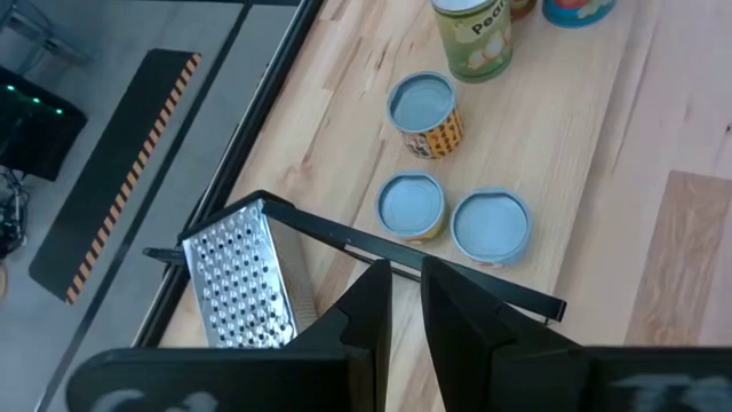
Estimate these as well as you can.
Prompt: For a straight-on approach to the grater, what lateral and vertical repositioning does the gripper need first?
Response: The lateral and vertical move bringing the gripper in line with the grater is 0.134 m to the left and 0.158 m down.

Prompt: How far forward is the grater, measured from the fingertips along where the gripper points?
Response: The axial distance from the jaws to the grater is 0.242 m.

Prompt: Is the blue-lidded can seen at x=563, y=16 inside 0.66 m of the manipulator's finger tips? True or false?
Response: True.

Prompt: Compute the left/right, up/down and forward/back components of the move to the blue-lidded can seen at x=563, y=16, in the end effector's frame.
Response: The fingertips will meet the blue-lidded can seen at x=563, y=16 after a gripper-frame move of 0.180 m to the right, 0.111 m up and 0.309 m forward.

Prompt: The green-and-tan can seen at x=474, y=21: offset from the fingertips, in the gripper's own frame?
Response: Using the gripper's own axes, the move from the fingertips to the green-and-tan can seen at x=474, y=21 is 0.078 m to the right, 0.099 m up and 0.254 m forward.

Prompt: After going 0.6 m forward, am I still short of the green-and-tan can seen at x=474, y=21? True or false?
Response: False.

